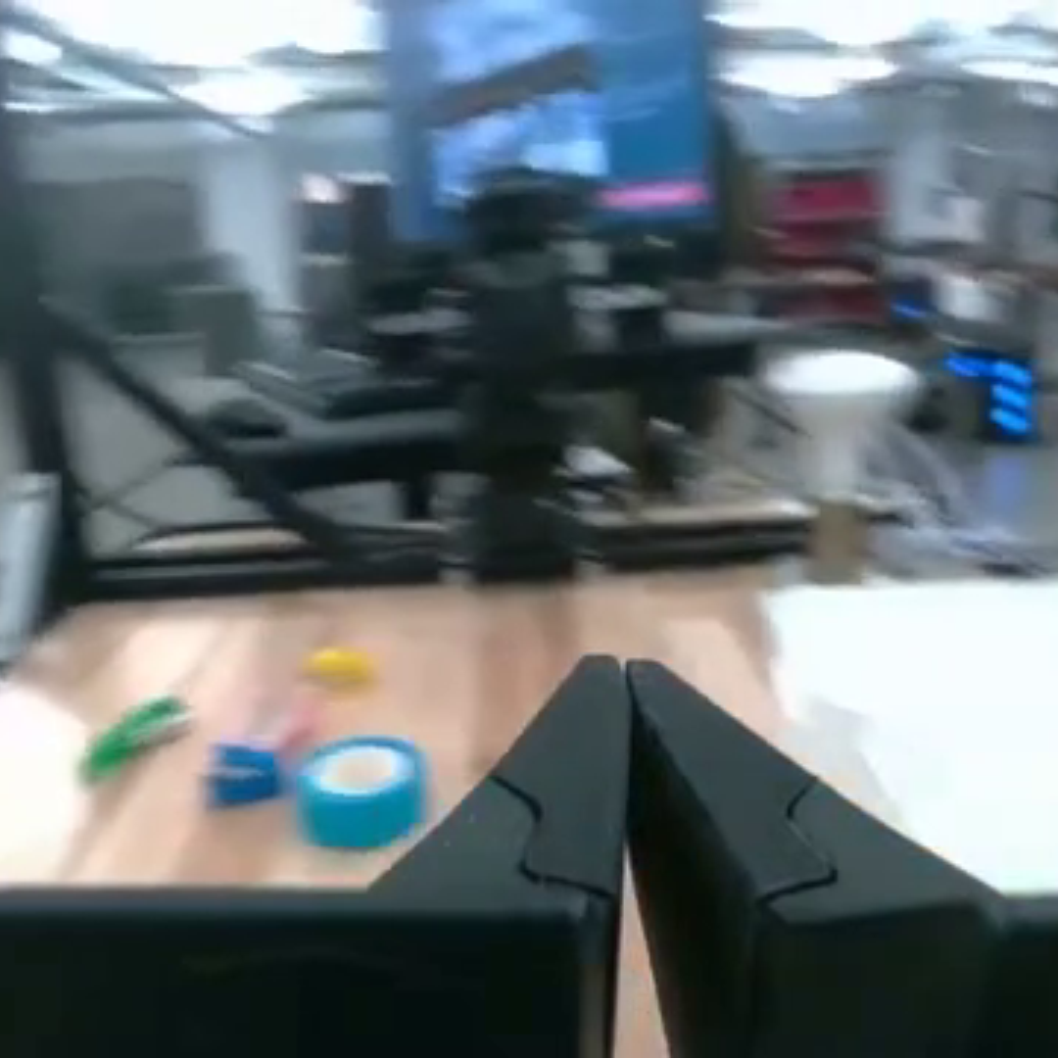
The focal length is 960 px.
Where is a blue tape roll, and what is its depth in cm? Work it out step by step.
Location: (365, 774)
Edges: (298, 793), (424, 793)
Size in pixels = 424 − 298 = 126 px
Real size ≈ 5.8 cm
Depth = focal length × real size ÷ size in pixels = 960 × 5.8 ÷ 126 = 44.2 cm
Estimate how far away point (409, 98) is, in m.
1.383
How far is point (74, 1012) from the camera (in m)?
0.036
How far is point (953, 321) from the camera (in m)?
5.127
